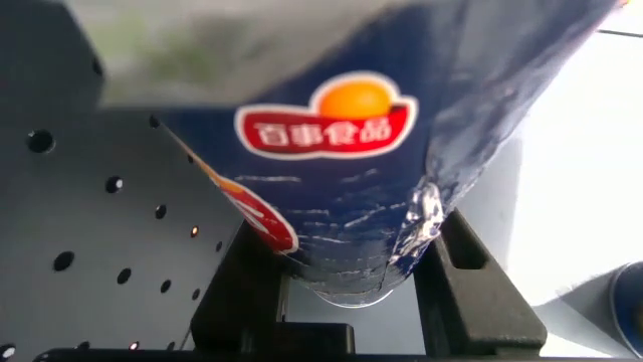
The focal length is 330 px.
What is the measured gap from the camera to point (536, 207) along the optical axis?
0.22m

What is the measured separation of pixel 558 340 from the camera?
187mm

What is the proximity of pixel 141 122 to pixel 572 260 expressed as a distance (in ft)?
0.79

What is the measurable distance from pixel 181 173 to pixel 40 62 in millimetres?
56

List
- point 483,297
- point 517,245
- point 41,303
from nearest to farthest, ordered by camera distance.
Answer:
point 483,297 < point 41,303 < point 517,245

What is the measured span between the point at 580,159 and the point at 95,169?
11.04 inches

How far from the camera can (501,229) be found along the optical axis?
0.21 meters

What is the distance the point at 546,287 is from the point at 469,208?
0.205 ft

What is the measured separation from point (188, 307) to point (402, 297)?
12.4 centimetres

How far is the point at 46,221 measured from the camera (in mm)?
82

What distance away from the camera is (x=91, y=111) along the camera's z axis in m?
0.09

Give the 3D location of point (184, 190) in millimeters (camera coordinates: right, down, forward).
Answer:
(-52, 2, 127)

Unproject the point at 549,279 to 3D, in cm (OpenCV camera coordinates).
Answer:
(13.7, 5.7, 19.9)

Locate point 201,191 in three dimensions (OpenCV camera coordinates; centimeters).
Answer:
(-5.0, 0.3, 13.7)

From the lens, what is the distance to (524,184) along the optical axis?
0.23 metres

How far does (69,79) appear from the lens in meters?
0.08

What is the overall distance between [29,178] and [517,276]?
23.3 centimetres

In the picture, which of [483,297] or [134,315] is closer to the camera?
[483,297]

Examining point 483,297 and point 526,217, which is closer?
point 483,297

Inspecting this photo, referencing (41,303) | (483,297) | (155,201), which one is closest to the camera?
(483,297)

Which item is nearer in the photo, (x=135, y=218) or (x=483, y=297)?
(x=483, y=297)

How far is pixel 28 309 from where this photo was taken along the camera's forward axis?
8.3 centimetres

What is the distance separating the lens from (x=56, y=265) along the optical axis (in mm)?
87
